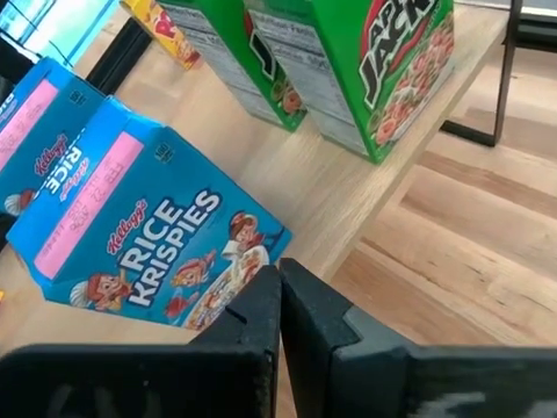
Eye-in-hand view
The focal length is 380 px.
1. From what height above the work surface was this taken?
About 7.9 in
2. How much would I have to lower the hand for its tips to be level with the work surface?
About 4.0 in
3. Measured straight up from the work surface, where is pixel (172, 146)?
About 4.5 in
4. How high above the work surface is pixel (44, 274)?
About 4.8 in
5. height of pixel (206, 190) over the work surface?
About 3.4 in
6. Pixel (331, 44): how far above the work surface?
About 3.8 in
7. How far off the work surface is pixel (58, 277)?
About 4.7 in
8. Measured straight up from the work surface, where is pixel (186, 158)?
About 4.1 in
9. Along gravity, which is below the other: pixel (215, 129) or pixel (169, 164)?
Pixel (215, 129)
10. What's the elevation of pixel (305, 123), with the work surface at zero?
About 0.0 in
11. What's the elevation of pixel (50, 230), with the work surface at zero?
About 4.9 in
